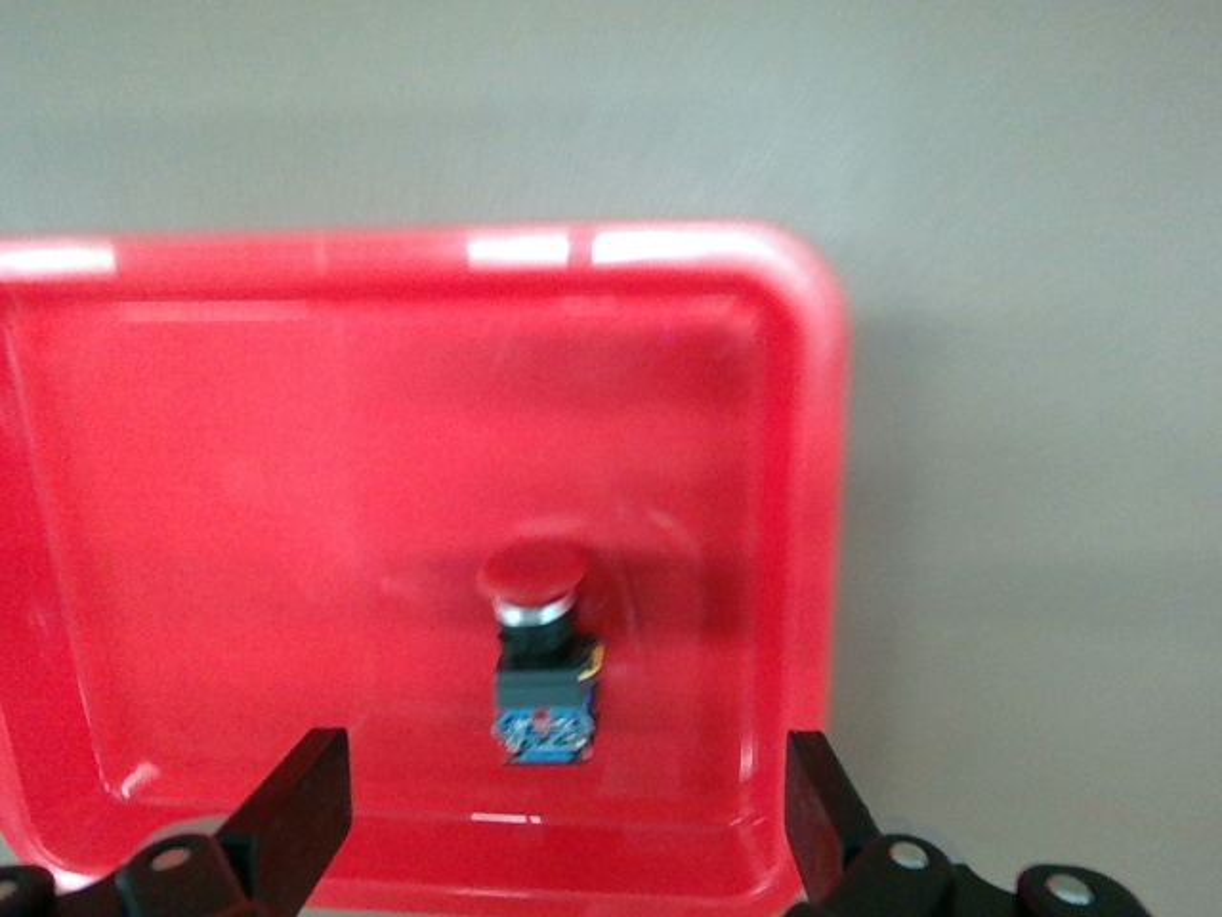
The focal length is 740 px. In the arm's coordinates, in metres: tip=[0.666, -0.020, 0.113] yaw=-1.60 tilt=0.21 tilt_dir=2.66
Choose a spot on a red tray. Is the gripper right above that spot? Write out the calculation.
Red tray: at (193, 423)
Where the gripper would land: (620, 535)
Error right in the image: about -0.167 m
Error up in the image: about 0.045 m
Image right, in the arm's axes = (cos(yaw), sin(yaw)) = (cos(-1.60), sin(-1.60)) = (-0.029, -1.000)
Image up, in the arm's axes = (-sin(yaw), cos(yaw)) = (1.000, -0.029)
Move = error right * image right + error up * image up = -0.167 * (-0.029, -1.000) + 0.045 * (1.000, -0.029) = (0.050, 0.166) m
New position = tip + move = (0.666, -0.020) + (0.050, 0.166) = (0.716, 0.146) m
Distance to move = sqrt(0.050^2 + 0.166^2) = 0.173 m
Lined up (within 0.02 m)? 0.173 >= 0.02, so no
